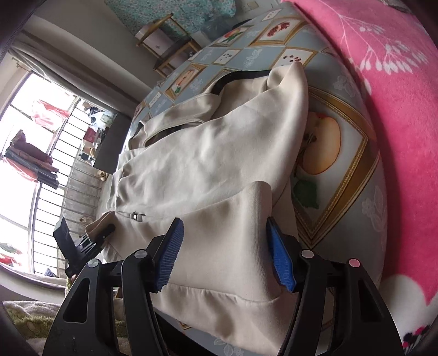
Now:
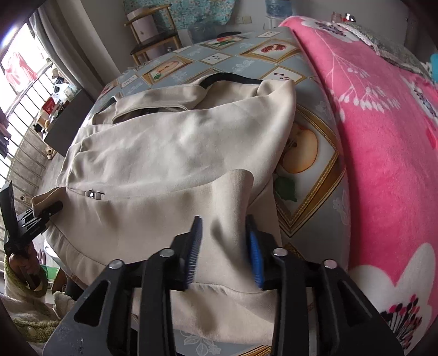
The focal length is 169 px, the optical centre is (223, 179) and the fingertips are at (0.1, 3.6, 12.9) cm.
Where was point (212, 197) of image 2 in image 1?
[229, 214]
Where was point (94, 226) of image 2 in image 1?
[140, 244]
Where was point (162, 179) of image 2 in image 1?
[188, 197]
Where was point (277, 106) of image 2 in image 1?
[288, 97]
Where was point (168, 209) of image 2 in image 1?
[191, 228]
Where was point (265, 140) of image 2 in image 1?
[279, 141]
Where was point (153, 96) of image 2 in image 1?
[172, 115]
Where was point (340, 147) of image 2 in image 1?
[370, 129]
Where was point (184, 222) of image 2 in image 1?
[207, 239]
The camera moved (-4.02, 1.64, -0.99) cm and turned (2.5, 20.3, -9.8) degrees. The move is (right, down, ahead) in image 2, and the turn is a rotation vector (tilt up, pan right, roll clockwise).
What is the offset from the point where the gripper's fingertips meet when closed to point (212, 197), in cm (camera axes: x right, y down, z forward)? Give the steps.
Same point in image 1: (229, 214)
Lens distortion: small
Without the rotation = (229, 214) rotated by (-2.5, -20.3, 9.8) degrees = (160, 219)
Shift in x = 160 − 212 = -52 px
Pixels from centre = 160 − 223 = -63 px
Depth = (focal length × move right − pixels from centre × move ahead) ÷ shift = (169 × (-4.02) − (-63) × (-0.99)) ÷ (-52) = (-679.38 − 62.37) ÷ (-52) = -741.75 ÷ (-52) = 14.3 cm
Right of the camera = (x − centre x) × depth ÷ focal length = (212 − 223) × 14.3 ÷ 169 = -0.9 cm
Down from the camera = (y − centre y) × depth ÷ focal length = (197 − 179) × 14.3 ÷ 169 = 1.5 cm
From the fingertips = (right, down, depth) − fingertips = (-0.9, 1.5, 14.3) − (0.1, 3.6, 12.9) = (-1.0, -2.1, 1.4) cm
Between the fingers? no
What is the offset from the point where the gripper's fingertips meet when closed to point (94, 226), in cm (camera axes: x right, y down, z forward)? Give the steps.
Same point in image 1: (140, 244)
Lens distortion: too large to triangulate
Estimated depth ≈ 15.5 cm
Right of the camera ≈ -15.6 cm
Down from the camera ≈ 5.6 cm
From the fingertips = (right, down, depth) − fingertips = (-15.6, 5.6, 15.5) − (0.1, 3.6, 12.9) = (-15.7, 2.0, 2.6) cm
Between the fingers? no
